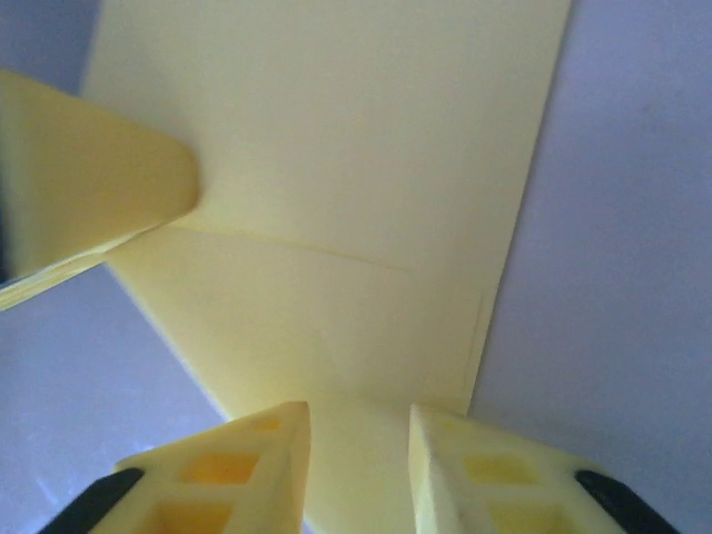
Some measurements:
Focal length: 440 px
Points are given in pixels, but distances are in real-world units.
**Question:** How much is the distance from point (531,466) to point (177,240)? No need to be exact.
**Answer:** It's about 109 mm.

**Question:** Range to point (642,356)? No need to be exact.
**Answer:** Point (642,356) sits about 79 mm away.

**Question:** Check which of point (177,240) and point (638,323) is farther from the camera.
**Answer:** Probably point (177,240).

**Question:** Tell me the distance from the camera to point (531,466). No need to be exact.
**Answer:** About 67 mm from the camera.

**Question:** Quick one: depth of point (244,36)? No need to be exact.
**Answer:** Depth: 106 mm.

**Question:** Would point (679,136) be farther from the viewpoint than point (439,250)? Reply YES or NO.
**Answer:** NO

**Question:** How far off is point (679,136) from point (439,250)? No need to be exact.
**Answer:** They're about 45 mm apart.

